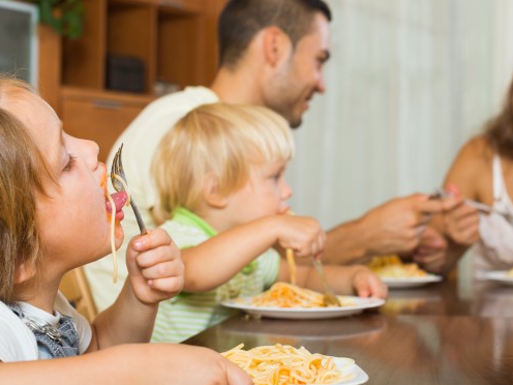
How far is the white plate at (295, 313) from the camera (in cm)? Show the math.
Edge pixels: (224, 306), (385, 303)
Actual size ≈ 26.3 cm
Apparent size = sqrt((385 - 224)^2 + (306 - 303)^2) = 161 px
Focal length ≈ 960 px
Depth = focal length * actual size / apparent size = 960 * 26.3 / 161 = 156.8 cm
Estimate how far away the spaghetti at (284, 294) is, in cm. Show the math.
Edge pixels: (253, 297), (324, 298)
Actual size ≈ 12.0 cm
Apparent size = sqrt((324 - 253)^2 + (298 - 297)^2) = 71 px
Depth = focal length * actual size / apparent size = 960 * 12.0 / 71 = 162.3 cm
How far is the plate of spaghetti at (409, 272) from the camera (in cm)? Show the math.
Edge pixels: (374, 257), (435, 283)
Actual size ≈ 15.5 cm
Apparent size = sqrt((435 - 374)^2 + (283 - 257)^2) = 66 px
Depth = focal length * actual size / apparent size = 960 * 15.5 / 66 = 225.5 cm
